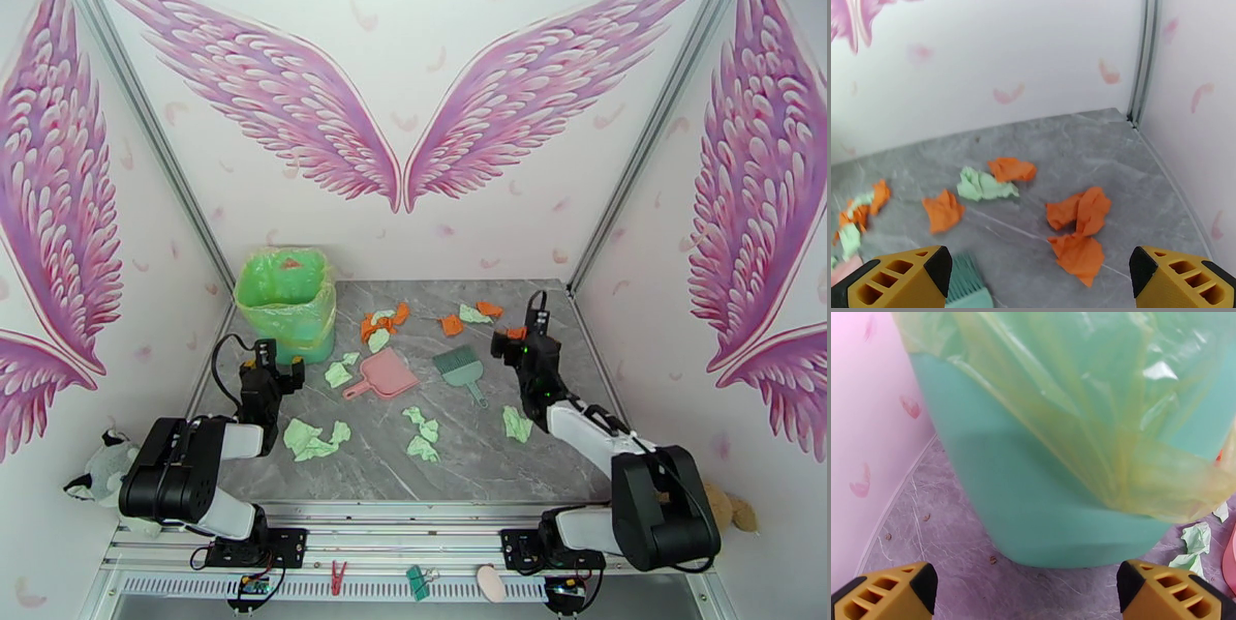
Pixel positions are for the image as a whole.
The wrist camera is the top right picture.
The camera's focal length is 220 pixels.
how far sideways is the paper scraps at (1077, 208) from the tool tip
53 mm right
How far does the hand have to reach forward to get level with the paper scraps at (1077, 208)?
Approximately 169 mm
